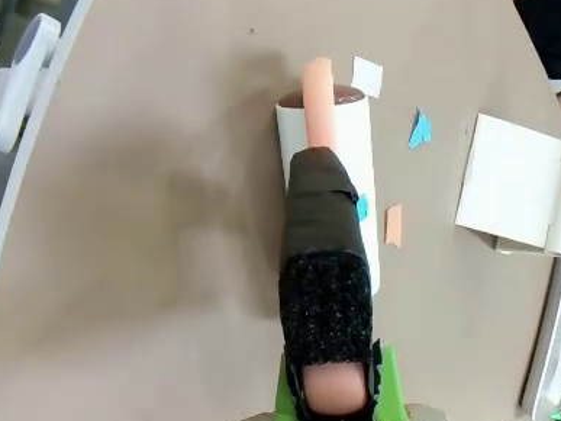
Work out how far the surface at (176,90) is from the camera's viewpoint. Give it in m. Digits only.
0.213
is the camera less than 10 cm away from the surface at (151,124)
no
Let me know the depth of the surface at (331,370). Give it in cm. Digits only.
10.4
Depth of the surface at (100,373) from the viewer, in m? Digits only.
0.202
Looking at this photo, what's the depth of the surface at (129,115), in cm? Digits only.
19.9
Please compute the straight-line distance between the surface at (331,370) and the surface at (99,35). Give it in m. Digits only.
0.150
